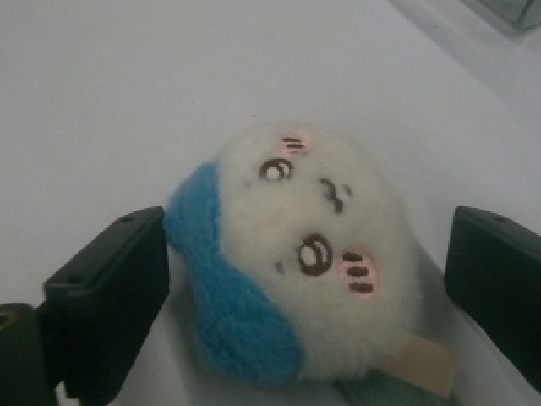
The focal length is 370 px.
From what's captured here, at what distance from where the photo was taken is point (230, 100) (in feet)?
0.440

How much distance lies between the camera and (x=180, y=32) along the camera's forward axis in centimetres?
15.2

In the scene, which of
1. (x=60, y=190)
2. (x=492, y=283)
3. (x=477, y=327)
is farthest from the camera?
(x=60, y=190)

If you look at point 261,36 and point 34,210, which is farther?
point 261,36

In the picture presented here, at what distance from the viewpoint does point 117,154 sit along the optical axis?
125mm

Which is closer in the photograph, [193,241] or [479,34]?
[193,241]

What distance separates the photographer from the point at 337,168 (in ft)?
0.294

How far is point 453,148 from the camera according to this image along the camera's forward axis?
0.401 feet

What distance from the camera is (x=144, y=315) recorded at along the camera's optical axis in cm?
7.7

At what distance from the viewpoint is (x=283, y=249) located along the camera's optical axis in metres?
0.080

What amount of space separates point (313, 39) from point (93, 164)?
97 mm

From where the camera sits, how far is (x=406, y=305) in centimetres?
8.4

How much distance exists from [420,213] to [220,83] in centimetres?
8.4

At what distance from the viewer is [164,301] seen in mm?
98

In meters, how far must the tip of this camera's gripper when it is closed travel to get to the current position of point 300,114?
0.042

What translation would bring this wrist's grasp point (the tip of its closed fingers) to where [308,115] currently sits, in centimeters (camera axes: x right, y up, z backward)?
(0.6, 3.7, -1.8)

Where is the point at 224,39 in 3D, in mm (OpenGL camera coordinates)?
(-19, 67, -149)

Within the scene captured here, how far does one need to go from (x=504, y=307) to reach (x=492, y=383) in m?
0.033

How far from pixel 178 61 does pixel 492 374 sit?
0.145 m

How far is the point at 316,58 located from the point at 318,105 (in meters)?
0.024

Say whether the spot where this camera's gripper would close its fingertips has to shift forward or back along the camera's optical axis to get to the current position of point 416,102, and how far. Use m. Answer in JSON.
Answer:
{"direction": "forward", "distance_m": 0.019}

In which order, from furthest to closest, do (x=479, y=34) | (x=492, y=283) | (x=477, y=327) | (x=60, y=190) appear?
(x=479, y=34)
(x=60, y=190)
(x=477, y=327)
(x=492, y=283)

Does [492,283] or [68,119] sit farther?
[68,119]

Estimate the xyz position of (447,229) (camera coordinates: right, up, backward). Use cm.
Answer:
(5.3, -0.8, -11.0)

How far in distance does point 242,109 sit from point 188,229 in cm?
6.6

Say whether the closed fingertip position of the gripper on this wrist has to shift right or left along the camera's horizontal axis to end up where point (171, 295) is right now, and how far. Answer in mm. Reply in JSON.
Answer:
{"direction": "left", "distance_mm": 33}

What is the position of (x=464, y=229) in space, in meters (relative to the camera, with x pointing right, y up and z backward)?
(0.043, -0.006, -0.081)
